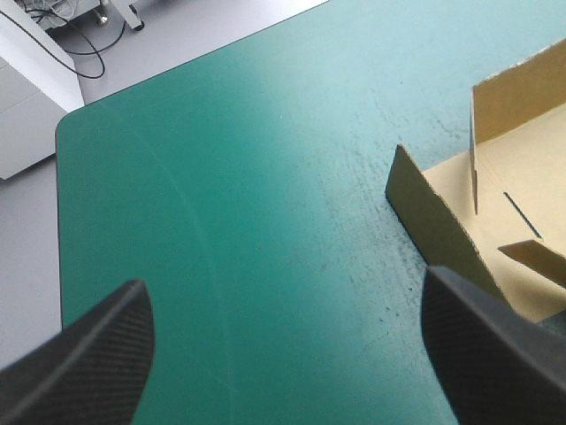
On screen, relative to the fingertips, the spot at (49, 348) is lower.
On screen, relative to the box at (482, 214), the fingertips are lower.
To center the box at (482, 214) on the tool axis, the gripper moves 21.0 centimetres right and 11.2 centimetres down.
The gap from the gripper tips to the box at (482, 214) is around 39.2 centimetres.
